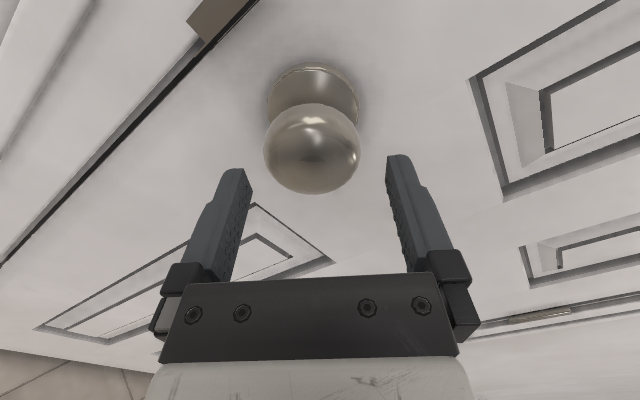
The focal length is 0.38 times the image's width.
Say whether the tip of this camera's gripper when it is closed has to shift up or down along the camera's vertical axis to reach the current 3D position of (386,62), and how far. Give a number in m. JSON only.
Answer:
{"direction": "up", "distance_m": 0.070}

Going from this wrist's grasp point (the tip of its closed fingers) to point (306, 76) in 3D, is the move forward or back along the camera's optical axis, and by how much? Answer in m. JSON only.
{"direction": "forward", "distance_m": 0.023}

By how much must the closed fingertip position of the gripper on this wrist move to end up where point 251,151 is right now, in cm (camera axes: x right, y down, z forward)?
(-5.2, -2.5, 7.2)

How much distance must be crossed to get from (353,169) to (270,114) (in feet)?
0.237

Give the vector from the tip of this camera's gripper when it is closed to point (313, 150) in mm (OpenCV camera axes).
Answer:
(-1, -11, -5)

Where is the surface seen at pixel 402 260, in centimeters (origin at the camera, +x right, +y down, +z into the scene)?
(10.4, 7.6, 32.4)

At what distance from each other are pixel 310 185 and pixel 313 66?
0.235 ft

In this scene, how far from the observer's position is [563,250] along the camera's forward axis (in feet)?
1.022

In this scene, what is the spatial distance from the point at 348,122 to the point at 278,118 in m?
0.035

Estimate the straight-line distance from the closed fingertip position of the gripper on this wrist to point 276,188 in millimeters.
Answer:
108

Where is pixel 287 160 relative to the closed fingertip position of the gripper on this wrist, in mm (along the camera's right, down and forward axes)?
(-14, -7, 0)

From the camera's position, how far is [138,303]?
42.1 cm

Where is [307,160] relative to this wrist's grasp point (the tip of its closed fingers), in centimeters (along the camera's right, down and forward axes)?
(-0.4, -0.7, -0.2)

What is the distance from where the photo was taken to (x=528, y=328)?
477 millimetres

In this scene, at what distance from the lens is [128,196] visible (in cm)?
23.8

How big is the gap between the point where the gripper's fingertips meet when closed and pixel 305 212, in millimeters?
129

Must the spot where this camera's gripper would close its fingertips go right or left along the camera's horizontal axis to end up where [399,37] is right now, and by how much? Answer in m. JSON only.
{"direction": "right", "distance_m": 0.047}

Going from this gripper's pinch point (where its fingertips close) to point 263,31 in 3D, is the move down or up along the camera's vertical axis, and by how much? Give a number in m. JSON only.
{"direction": "up", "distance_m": 0.081}

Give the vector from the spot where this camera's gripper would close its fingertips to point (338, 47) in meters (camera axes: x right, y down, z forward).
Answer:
(0.013, -0.075, 0.020)

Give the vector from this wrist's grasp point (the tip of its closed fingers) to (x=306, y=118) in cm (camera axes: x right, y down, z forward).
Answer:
(-0.4, -2.5, -0.9)
